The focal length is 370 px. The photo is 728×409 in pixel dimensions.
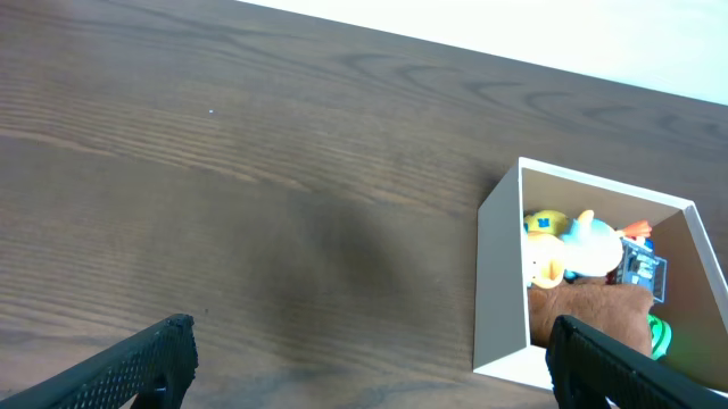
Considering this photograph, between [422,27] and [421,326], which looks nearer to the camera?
[421,326]

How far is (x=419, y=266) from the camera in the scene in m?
0.39

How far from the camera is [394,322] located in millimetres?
356

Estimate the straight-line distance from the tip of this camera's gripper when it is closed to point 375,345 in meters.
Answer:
0.26

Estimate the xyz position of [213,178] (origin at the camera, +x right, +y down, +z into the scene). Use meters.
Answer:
(-0.171, -0.029, 0.410)

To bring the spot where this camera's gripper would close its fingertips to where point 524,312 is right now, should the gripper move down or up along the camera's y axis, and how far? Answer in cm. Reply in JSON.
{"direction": "down", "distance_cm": 4.6}

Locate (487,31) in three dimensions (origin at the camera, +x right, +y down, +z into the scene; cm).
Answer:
(19.3, -27.9, 58.8)

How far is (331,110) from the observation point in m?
0.50

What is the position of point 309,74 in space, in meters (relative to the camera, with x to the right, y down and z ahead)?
(-0.082, -0.188, 0.528)

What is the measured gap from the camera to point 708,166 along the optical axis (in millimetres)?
560

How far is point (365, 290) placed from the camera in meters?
0.37

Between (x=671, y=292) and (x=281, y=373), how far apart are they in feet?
1.25

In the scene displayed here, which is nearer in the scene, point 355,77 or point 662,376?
point 662,376

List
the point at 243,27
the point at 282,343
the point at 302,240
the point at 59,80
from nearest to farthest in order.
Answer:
the point at 282,343, the point at 302,240, the point at 59,80, the point at 243,27

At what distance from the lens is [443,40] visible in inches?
24.12

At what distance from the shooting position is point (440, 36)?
0.61m

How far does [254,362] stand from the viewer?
0.32 m

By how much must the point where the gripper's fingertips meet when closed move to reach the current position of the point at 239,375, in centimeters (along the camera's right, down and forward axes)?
(-10.7, 11.0, 21.4)

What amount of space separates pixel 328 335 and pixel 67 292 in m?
0.23

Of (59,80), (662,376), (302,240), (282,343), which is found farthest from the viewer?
(59,80)

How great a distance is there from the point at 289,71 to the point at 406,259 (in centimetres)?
32.1

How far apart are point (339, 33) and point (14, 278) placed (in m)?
0.51

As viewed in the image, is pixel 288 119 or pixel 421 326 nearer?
pixel 421 326

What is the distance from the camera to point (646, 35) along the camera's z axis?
1.848ft

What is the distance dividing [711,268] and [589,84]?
400mm

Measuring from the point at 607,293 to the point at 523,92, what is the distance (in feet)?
1.23

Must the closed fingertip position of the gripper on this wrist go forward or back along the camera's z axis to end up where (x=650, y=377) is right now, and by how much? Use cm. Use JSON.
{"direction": "back", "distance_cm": 3.3}
